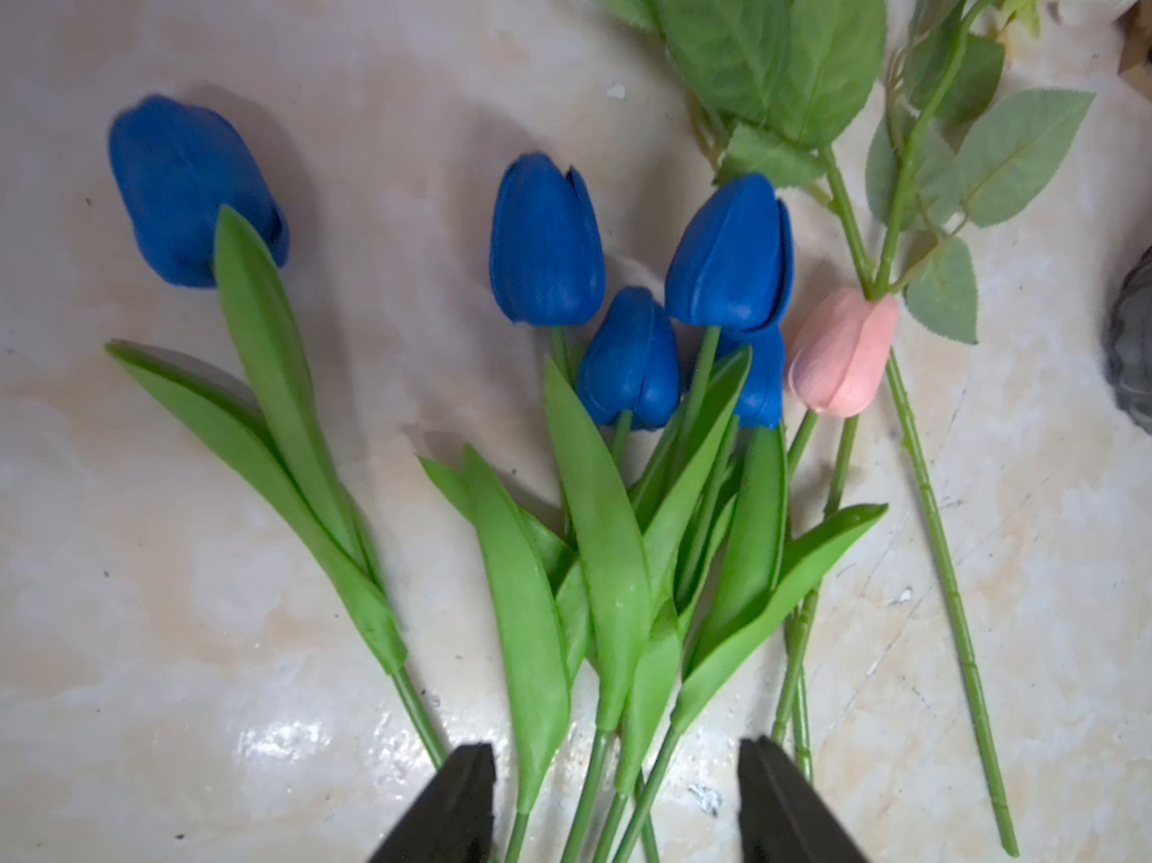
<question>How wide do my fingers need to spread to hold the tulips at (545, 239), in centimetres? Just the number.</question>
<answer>3.1</answer>
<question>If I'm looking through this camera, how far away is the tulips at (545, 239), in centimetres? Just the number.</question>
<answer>15.0</answer>
